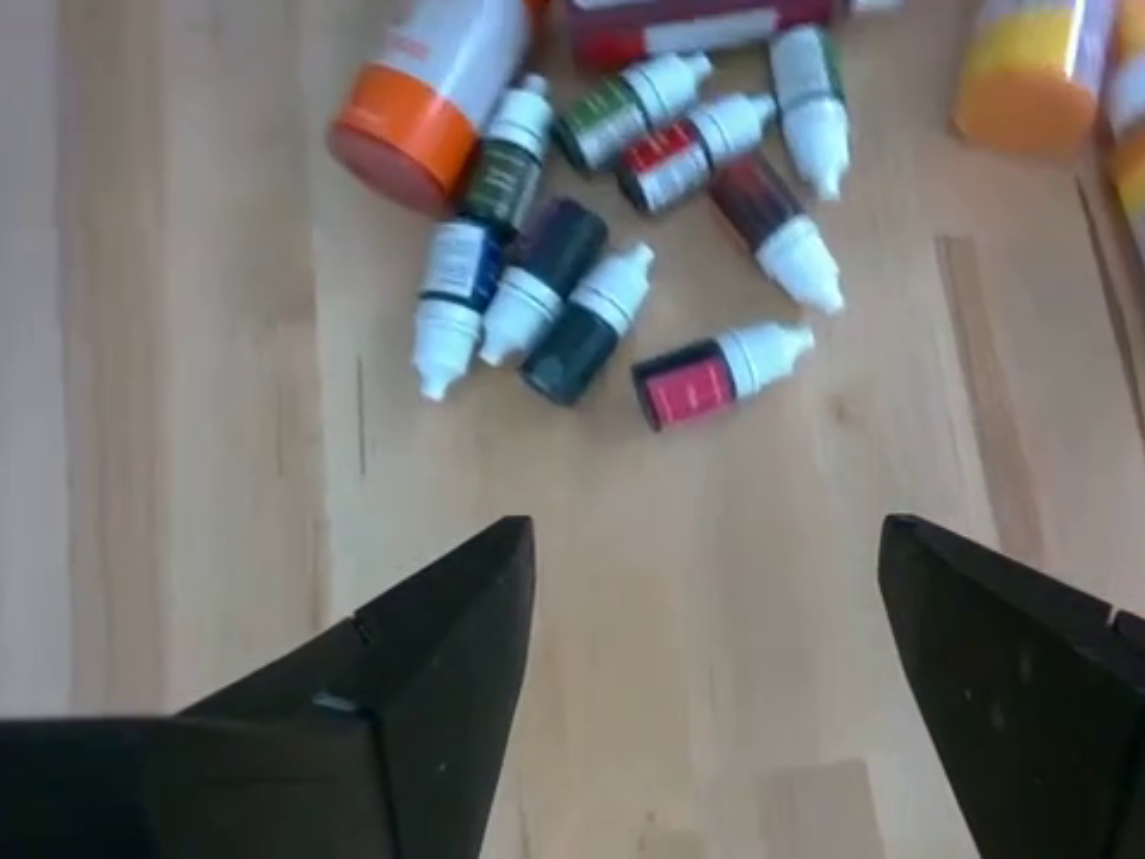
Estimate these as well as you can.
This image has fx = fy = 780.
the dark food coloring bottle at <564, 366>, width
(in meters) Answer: Around 0.016 m across.
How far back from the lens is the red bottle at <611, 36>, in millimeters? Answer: Roughly 218 mm.
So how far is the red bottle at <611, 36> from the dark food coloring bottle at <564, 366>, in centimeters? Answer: Around 9.7 cm, point to point.
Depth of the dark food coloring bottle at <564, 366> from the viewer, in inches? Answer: Approximately 7.9 in.
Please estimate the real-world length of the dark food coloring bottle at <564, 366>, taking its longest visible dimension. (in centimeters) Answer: Maybe 4.9 cm.
